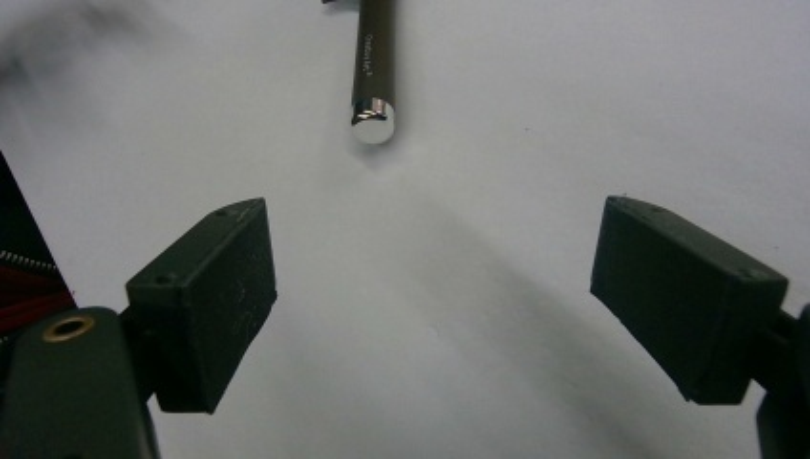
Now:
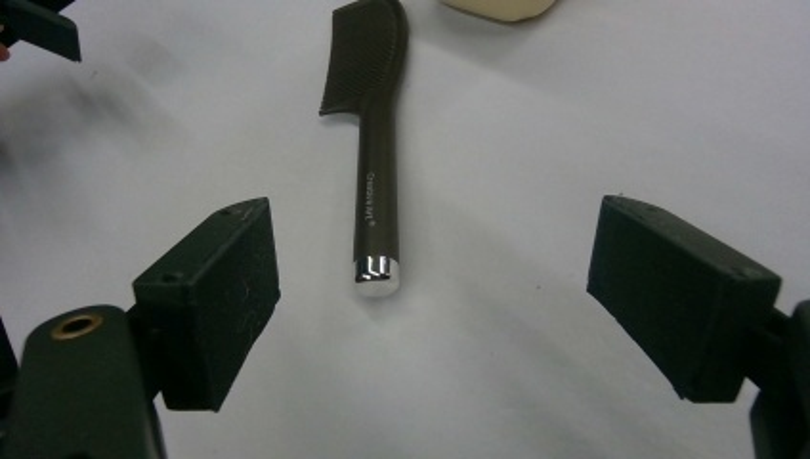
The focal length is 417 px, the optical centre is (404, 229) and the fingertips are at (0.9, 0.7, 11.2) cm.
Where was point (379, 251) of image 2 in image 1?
[375, 95]
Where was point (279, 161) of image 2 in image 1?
[284, 48]
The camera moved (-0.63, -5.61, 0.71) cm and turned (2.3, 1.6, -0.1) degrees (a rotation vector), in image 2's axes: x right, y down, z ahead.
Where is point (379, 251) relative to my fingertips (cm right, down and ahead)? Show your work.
Same point in image 1: (375, 95)
Lens distortion: small
With the camera's turn undone = (375, 95) rotated by (-2.3, -1.6, 0.1) degrees = (364, 113)
Parallax in y = 113 - 251 = -138 px
Pixels from centre = 113 - 229 = -116 px
Depth = (focal length × move down - pixels from centre × move ahead) / parallax = (417 × (-5.61) - (-116) × 0.71) / (-138) = (-2339.37 - (-82.36)) / (-138) = -2257.01 / (-138) = 16.4 cm
Right of the camera = (x - centre x) × depth / focal length = (379 - 404) × 16.4 / 417 = -1.0 cm
Down from the camera = (y - centre y) × depth / focal length = (251 - 229) × 16.4 / 417 = 0.9 cm
From the fingertips = (right, down, depth) - fingertips = (-1.0, 0.9, 16.4) - (0.9, 0.7, 11.2) = (-1.9, 0.2, 5.2) cm
Between the fingers? no
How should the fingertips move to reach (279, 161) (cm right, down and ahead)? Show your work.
Same point in image 1: (284, 48)
Lens distortion: small
With the camera's turn undone = (284, 48) rotated by (-2.3, -1.6, 0.1) degrees = (274, 66)
Parallax in y = 66 - 161 = -95 px
Pixels from centre = 66 - 229 = -163 px
Depth = (focal length × move down - pixels from centre × move ahead) / parallax = (417 × (-5.61) - (-163) × 0.71) / (-95) = (-2339.37 - (-115.73)) / (-95) = -2223.64 / (-95) = 23.4 cm
Right of the camera = (x - centre x) × depth / focal length = (279 - 404) × 23.4 / 417 = -7.0 cm
Down from the camera = (y - centre y) × depth / focal length = (161 - 229) × 23.4 / 417 = -3.8 cm
From the fingertips = (right, down, depth) - fingertips = (-7.0, -3.8, 23.4) - (0.9, 0.7, 11.2) = (-7.9, -4.5, 12.2) cm
Between the fingers? no
